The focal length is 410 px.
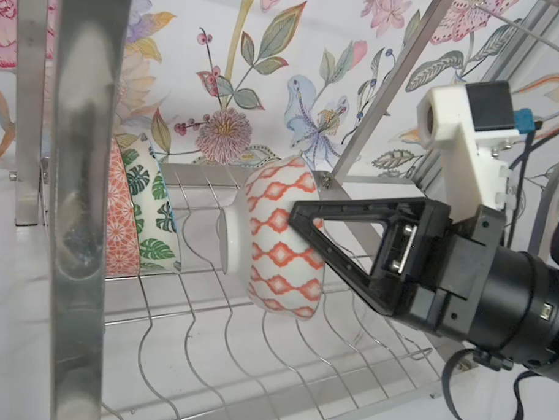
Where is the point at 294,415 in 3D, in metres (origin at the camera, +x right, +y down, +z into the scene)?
(0.012, 0.174, 0.374)

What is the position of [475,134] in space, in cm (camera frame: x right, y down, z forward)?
(11.3, -4.1, 25.7)

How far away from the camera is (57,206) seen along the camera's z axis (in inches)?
5.66

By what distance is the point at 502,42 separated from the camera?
0.751 m

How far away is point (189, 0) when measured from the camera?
47.6cm

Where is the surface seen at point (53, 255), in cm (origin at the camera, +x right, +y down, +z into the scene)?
(-8.5, 1.6, 14.7)

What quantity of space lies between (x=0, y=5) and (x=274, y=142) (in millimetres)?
401

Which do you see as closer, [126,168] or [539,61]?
[126,168]

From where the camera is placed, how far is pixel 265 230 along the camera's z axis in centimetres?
27.0

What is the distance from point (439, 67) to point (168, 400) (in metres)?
0.656

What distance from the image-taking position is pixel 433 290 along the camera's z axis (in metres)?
0.220

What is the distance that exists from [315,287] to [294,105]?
0.428 meters

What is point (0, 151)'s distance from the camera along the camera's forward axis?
46.4 cm

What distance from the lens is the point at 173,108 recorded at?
21.56 inches

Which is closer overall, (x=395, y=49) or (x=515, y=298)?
(x=515, y=298)

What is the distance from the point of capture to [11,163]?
0.469 metres

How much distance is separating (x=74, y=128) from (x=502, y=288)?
0.731 ft

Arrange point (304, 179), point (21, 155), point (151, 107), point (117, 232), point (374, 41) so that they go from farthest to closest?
point (374, 41), point (151, 107), point (21, 155), point (117, 232), point (304, 179)

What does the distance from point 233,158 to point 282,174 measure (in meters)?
0.379

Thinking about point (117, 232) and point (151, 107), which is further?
point (151, 107)

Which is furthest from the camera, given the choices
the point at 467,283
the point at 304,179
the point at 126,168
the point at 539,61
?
the point at 539,61

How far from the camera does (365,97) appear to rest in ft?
2.333

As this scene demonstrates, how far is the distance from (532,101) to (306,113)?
0.393 meters
